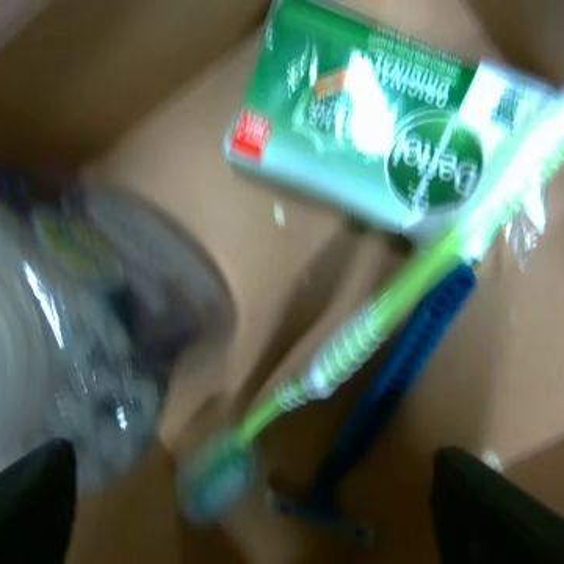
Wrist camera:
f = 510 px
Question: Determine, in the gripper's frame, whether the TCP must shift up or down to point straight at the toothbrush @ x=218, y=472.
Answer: down

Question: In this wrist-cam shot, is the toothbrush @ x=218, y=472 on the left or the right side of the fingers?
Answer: left

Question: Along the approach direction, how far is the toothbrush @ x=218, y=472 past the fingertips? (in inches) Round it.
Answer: 3 in

